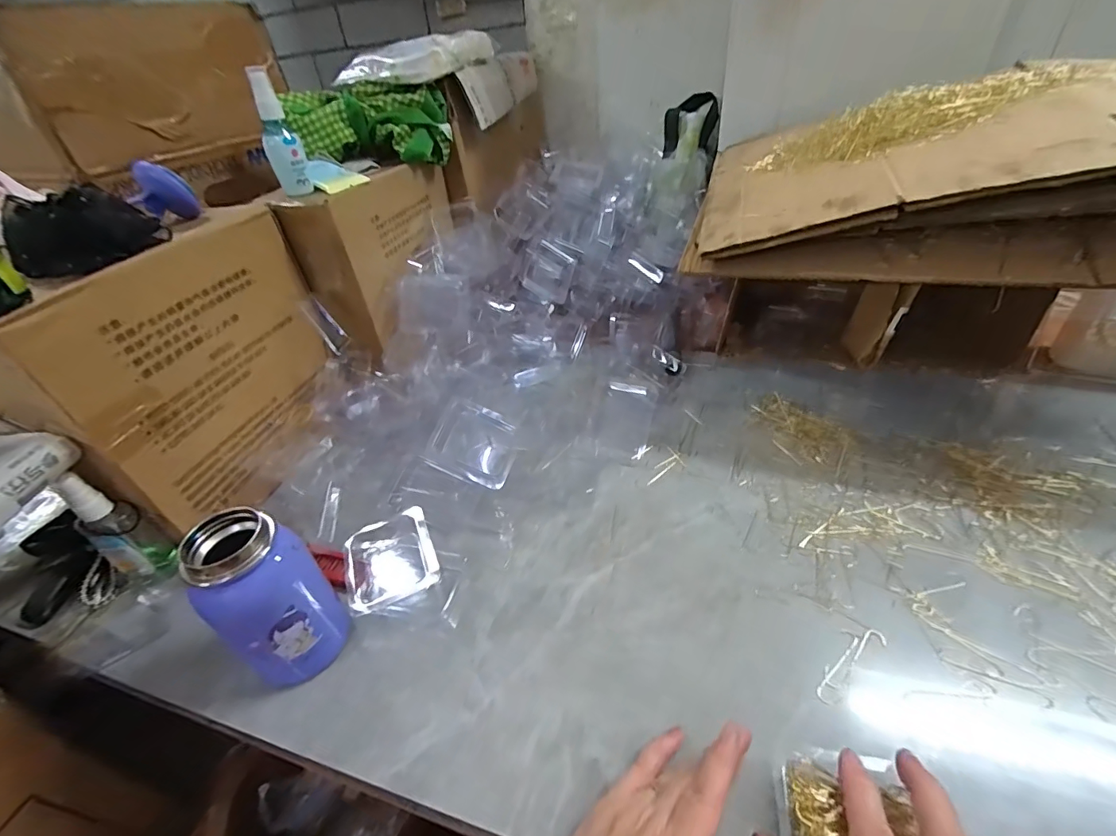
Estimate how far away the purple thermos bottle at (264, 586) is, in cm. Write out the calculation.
Edge pixels: (197, 525), (333, 661)
Actual size ≈ 14.6 cm
Size in the image = sqrt((333 - 197)^2 + (661 - 525)^2) = 192 px
Focal length ≈ 480 px
Distance = focal length * actual size / size in the image = 480 * 14.6 / 192 = 36.5 cm
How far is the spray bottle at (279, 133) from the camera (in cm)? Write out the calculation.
Edge pixels: (248, 66), (304, 196)
Actual size ≈ 15.4 cm
Size in the image = sqrt((304 - 248)^2 + (196 - 66)^2) = 142 px
Distance = focal length * actual size / size in the image = 480 * 15.4 / 142 = 52.1 cm
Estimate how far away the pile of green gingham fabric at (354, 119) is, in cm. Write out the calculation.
Edge pixels: (287, 120), (451, 125)
Actual size ≈ 22.2 cm
Size in the image = sqrt((451 - 287)^2 + (125 - 120)^2) = 164 px
Distance = focal length * actual size / size in the image = 480 * 22.2 / 164 = 65.0 cm
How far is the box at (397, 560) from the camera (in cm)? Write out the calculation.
Edge pixels: (346, 578), (434, 545)
Actual size ≈ 8.7 cm
Size in the image = sqrt((434 - 346)^2 + (578 - 545)^2) = 94 px
Distance = focal length * actual size / size in the image = 480 * 8.7 / 94 = 44.4 cm
